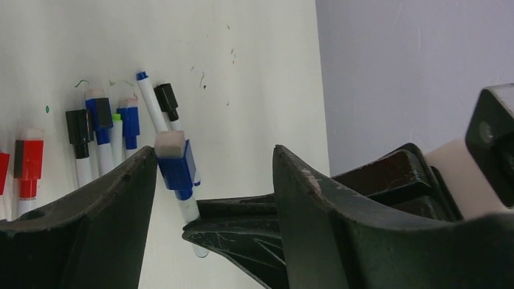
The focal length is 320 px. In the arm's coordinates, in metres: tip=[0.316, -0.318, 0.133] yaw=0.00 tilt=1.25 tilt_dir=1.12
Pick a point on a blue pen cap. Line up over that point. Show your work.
Blue pen cap: at (176, 167)
Where the gripper would land: (83, 154)
Error right in the image: about -0.019 m, ignoring height (the point only appears right of the landing spot because of the viewpoint)
Error up in the image: about -0.007 m
Image right, in the arm's axes = (cos(yaw), sin(yaw)) = (cos(0.00), sin(0.00)) = (1.000, 0.000)
Image up, in the arm's axes = (-sin(yaw), cos(yaw)) = (0.000, 1.000)
Move = error right * image right + error up * image up = -0.019 * (1.000, 0.000) + (-0.007) * (0.000, 1.000) = (-0.019, -0.007) m
New position = tip + move = (0.316, -0.318) + (-0.019, -0.007) = (0.297, -0.325) m
Distance to move = sqrt((-0.019)^2 + (-0.007)^2) = 0.02025 m
Lined up before moving (within 0.02 m)? 0.02025 >= 0.02, so no
